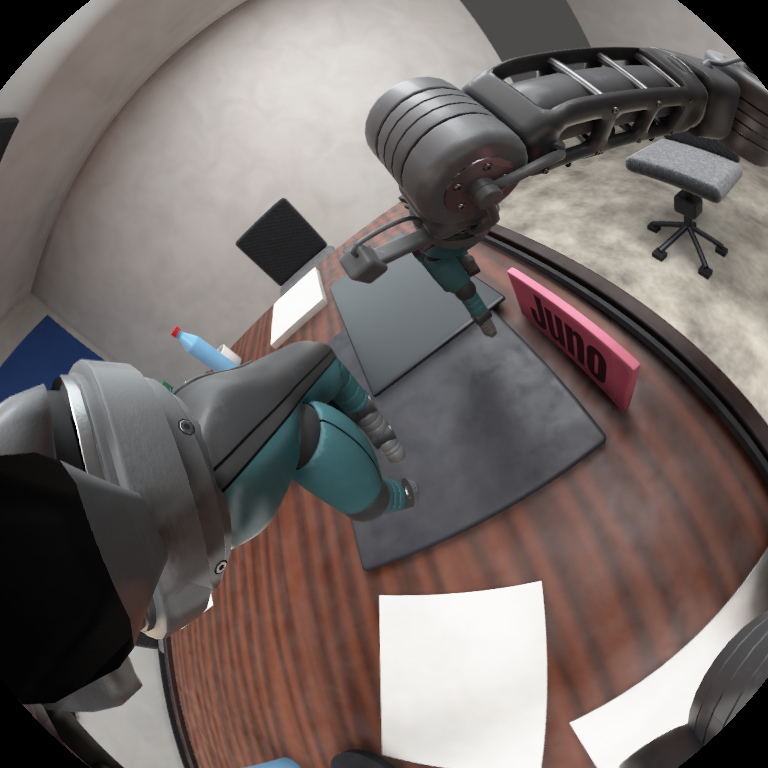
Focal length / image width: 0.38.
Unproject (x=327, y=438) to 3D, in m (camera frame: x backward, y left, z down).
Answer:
(-0.088, 0.018, 0.017)

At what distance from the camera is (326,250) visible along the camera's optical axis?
6.036 ft

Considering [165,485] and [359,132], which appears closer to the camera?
[165,485]

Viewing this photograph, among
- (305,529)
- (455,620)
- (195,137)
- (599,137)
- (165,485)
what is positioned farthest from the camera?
(195,137)

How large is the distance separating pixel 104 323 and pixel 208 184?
2.249 metres

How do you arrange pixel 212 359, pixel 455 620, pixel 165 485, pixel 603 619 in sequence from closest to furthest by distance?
pixel 165 485, pixel 603 619, pixel 455 620, pixel 212 359

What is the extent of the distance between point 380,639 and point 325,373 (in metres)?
0.357

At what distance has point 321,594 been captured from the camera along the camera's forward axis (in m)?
0.347

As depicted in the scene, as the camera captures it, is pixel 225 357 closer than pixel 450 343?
No

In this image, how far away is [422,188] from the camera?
0.114m

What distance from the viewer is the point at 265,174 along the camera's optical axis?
7.271 ft

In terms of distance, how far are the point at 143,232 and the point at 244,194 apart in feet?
4.053

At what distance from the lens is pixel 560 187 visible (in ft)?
5.406

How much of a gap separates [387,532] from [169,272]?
3.552 meters

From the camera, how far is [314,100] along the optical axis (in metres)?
1.813

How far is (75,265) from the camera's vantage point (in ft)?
6.073

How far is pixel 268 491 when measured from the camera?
0.212 feet

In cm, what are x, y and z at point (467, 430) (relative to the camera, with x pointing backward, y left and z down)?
(-35.4, -10.5, 5.9)

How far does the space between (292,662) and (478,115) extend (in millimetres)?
627

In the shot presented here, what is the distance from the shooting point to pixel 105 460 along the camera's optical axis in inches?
1.13

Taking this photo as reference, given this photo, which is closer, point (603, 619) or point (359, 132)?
point (603, 619)

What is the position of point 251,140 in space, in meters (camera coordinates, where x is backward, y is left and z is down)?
(-1.924, 1.289, -2.369)

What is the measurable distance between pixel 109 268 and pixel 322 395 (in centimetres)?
398.7
